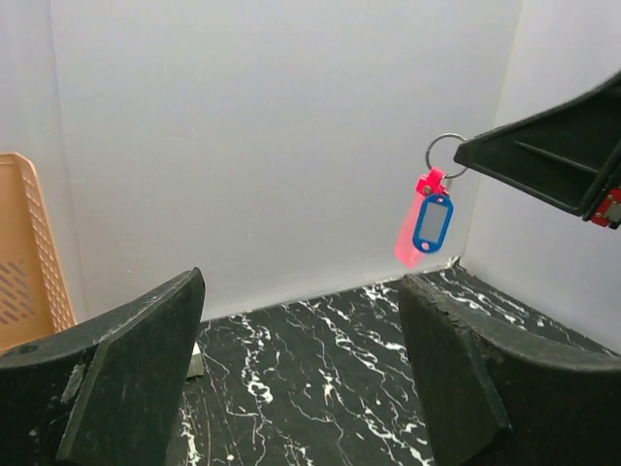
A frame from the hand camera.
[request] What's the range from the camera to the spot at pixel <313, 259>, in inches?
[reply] 28.4 inches.
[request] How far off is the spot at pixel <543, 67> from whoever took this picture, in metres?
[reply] 0.691 metres.
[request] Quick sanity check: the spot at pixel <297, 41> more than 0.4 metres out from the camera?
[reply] Yep.
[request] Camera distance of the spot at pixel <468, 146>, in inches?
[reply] 9.5 inches.
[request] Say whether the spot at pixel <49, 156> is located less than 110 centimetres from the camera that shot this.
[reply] Yep.
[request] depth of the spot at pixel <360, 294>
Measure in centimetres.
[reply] 72.3 centimetres.
